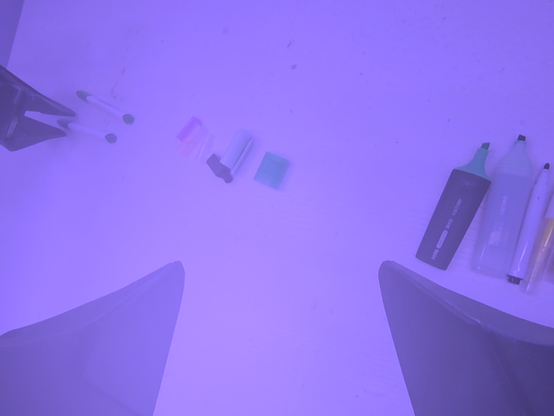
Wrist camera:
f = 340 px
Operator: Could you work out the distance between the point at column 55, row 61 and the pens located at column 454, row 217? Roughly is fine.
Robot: Roughly 24 inches.
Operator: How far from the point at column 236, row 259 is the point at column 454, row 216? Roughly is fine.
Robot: Roughly 8 inches.
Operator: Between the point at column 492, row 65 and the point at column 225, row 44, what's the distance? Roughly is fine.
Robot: Roughly 11 inches.
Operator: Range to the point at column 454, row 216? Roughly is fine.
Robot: Roughly 10 inches.
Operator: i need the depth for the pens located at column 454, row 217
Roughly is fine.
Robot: Roughly 10 inches.
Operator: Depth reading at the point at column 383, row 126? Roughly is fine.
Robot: Roughly 12 inches.
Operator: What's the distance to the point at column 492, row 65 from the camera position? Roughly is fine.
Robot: Roughly 10 inches.
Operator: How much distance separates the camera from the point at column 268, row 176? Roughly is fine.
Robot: Roughly 13 inches.
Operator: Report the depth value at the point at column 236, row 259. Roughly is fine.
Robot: Roughly 13 inches.
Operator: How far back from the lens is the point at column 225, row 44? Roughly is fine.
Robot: Roughly 15 inches.
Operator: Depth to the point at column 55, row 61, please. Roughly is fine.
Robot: Roughly 21 inches.
